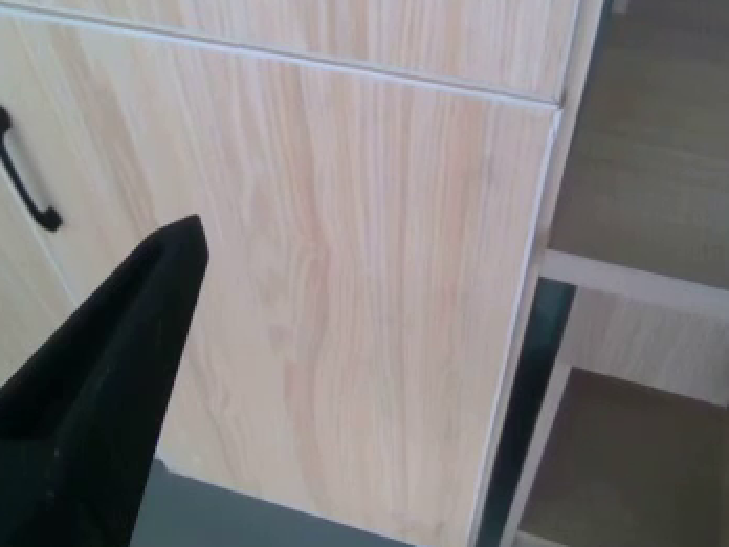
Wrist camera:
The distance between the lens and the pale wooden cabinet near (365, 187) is 49.3 centimeters.
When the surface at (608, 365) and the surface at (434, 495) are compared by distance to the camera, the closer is the surface at (608, 365).
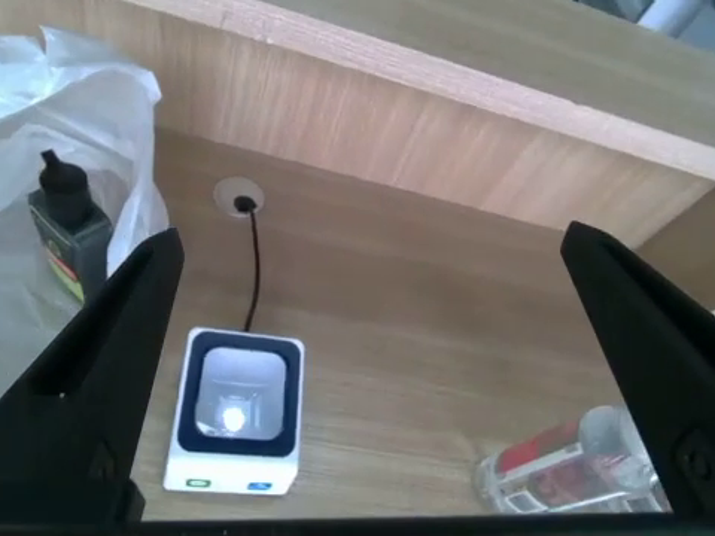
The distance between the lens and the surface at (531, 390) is 53.5 centimeters.
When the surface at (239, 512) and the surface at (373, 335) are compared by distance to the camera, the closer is the surface at (239, 512).
